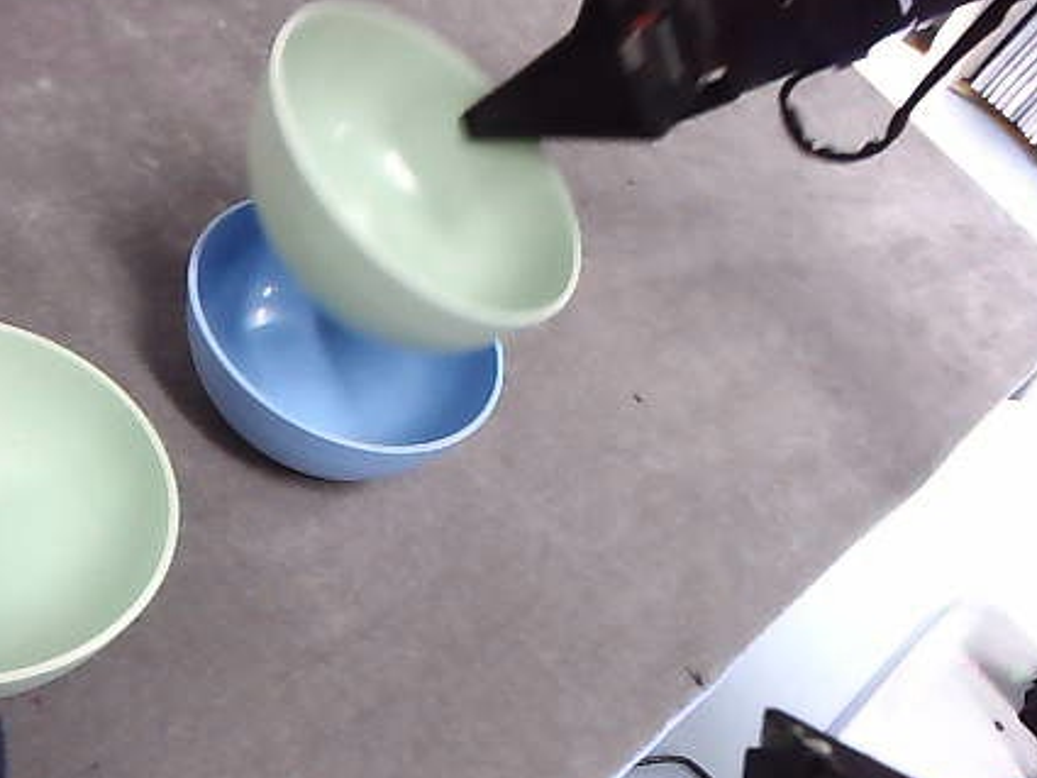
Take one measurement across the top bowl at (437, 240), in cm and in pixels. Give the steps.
Real span ≈ 13.5 cm
Opposite edges: (281, 30), (507, 331)
Span in the image = √((507 − 281)² + (331 − 30)²) = 376 px
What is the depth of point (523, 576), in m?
0.49
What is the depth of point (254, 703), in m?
0.41
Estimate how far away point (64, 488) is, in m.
0.40
